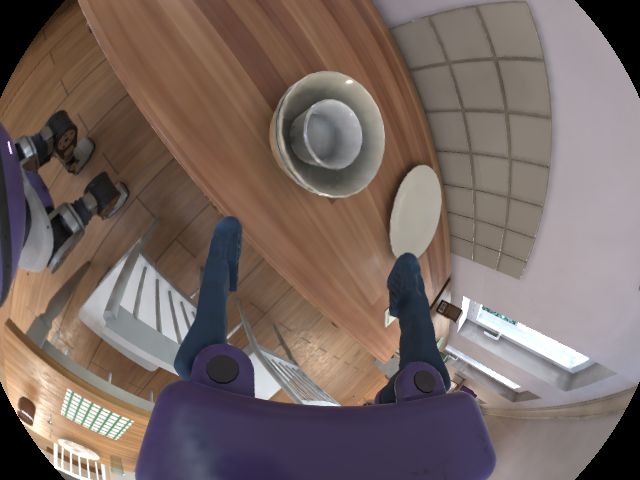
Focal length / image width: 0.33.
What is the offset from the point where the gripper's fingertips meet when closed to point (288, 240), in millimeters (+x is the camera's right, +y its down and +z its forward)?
(-45, -8, 162)

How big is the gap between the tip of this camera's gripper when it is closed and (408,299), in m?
0.062

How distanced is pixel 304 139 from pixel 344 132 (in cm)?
8.0

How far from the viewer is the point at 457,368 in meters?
1.845

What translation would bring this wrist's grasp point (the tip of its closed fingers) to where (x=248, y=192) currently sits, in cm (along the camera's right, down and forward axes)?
(-8.8, -6.7, 11.0)

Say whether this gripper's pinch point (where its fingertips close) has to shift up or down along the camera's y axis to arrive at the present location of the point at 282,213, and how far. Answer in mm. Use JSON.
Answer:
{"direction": "up", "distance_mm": 44}

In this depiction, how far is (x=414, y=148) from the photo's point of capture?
1.324 feet

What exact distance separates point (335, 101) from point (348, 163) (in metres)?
0.076

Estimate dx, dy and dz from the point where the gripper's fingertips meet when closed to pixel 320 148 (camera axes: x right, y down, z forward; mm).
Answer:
(0, -128, 122)

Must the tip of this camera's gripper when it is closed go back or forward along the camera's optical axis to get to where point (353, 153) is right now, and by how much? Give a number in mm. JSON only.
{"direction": "forward", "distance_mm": 108}

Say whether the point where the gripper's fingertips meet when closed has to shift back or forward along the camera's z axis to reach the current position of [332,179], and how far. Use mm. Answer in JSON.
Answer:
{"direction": "forward", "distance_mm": 128}

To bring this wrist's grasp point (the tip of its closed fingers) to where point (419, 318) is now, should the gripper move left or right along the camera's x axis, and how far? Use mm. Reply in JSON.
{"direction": "right", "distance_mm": 46}

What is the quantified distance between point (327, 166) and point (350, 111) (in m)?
0.078

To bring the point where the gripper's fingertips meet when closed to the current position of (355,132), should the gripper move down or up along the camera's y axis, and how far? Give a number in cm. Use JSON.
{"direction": "up", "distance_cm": 14.4}

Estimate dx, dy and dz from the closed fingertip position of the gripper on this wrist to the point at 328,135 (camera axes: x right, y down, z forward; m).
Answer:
(0.011, -0.148, 0.123)

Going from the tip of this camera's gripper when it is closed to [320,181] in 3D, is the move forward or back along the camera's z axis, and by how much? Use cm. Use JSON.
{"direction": "forward", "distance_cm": 11.9}

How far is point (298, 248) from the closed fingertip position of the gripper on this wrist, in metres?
0.179

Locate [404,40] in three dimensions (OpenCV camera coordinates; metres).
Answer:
(0.175, -0.412, 0.271)

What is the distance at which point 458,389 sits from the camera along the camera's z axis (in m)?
1.794

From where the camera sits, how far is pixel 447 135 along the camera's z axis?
1.287ft
